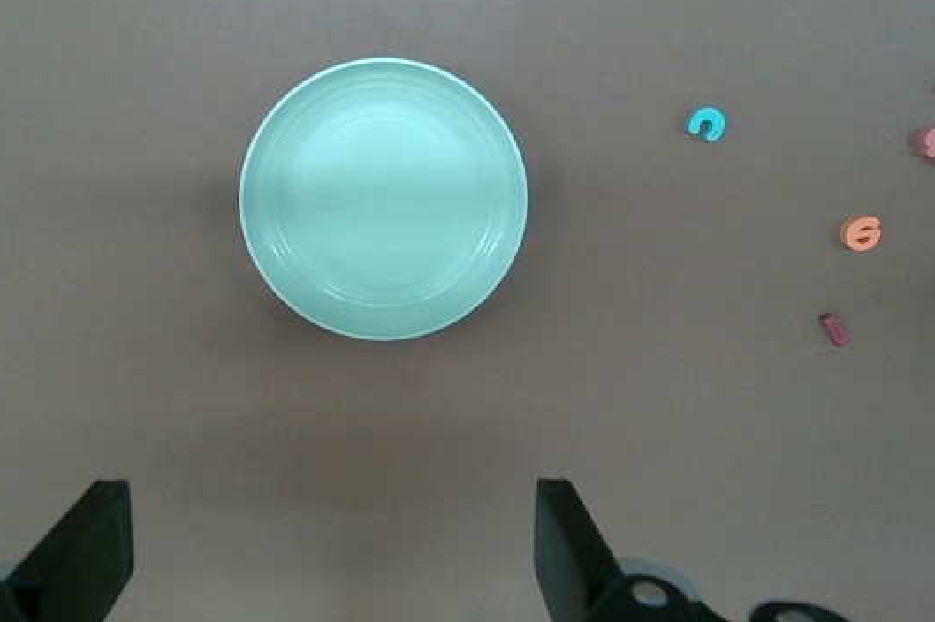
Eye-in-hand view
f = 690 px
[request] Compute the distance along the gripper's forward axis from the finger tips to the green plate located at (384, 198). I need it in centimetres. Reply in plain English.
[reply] Around 33.2cm to go.
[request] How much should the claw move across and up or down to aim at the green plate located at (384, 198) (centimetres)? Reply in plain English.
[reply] About 1.4cm to the right and 6.0cm up.
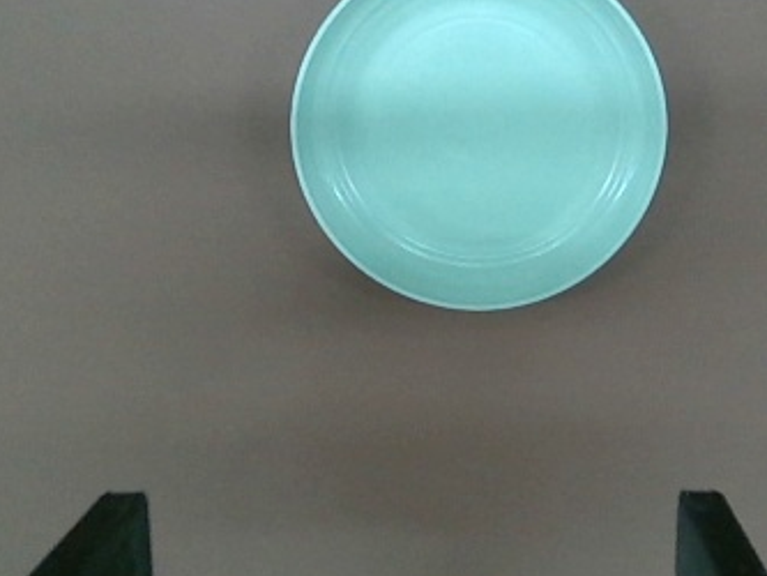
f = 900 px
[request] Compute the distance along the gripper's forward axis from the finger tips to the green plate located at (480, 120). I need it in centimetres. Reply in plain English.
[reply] Around 33.2cm to go.
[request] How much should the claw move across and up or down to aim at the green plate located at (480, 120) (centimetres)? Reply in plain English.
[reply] About 1.4cm to the right and 6.2cm up.
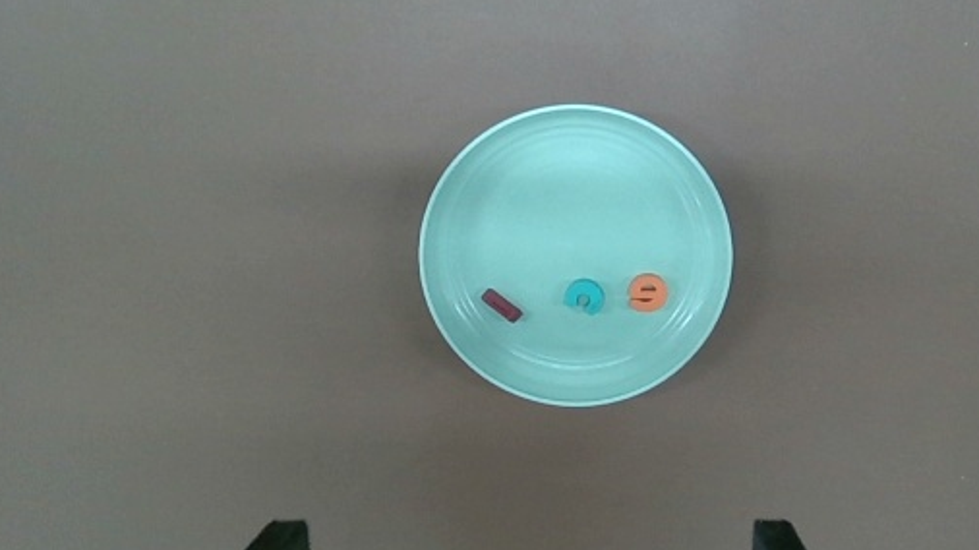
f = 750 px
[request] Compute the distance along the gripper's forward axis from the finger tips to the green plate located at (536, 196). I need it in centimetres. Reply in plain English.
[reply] Around 32.7cm to go.
